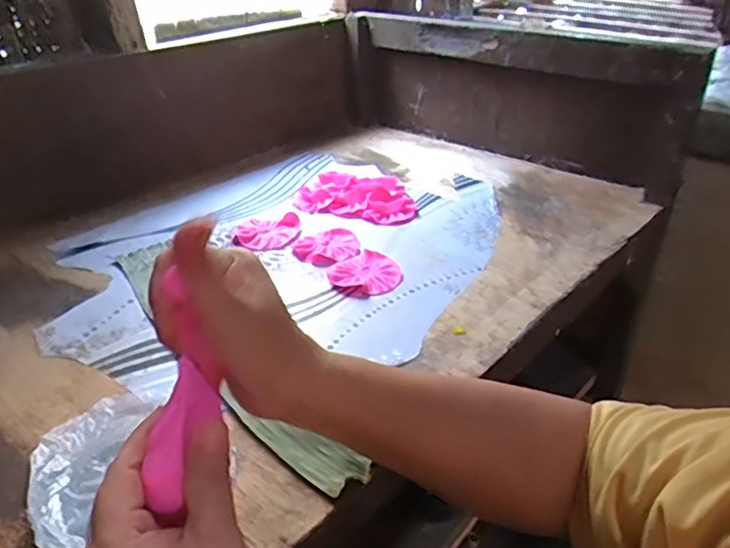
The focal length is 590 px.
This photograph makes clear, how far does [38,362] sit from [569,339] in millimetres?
660

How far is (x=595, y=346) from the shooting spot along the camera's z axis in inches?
33.05

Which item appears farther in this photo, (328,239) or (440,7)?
(440,7)

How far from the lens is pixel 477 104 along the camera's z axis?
0.888m

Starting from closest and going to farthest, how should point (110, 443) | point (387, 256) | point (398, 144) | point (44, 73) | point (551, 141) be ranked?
point (110, 443), point (387, 256), point (44, 73), point (551, 141), point (398, 144)

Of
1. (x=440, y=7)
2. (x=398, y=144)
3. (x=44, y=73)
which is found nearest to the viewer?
(x=44, y=73)

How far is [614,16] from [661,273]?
2.053ft

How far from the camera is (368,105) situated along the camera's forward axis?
100.4 centimetres

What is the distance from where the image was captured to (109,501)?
0.246 meters

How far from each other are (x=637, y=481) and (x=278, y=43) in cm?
85.7

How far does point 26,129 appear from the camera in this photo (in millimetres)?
696

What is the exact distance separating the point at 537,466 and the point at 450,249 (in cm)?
35.7

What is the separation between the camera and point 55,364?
19.58 inches

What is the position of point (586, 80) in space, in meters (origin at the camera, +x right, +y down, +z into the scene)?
(0.270, -0.236, 0.715)

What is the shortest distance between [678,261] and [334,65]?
0.610 m

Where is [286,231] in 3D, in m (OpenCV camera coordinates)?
(-0.092, -0.050, 0.686)

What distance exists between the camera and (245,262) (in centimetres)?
30.2

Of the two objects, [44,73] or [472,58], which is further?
[472,58]

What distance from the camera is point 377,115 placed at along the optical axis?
1.007 meters

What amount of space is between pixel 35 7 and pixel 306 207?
1.498 ft

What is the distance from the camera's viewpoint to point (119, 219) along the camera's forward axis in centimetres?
73.4

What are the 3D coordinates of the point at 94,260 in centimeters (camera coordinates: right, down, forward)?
(-29.2, -1.5, 63.5)
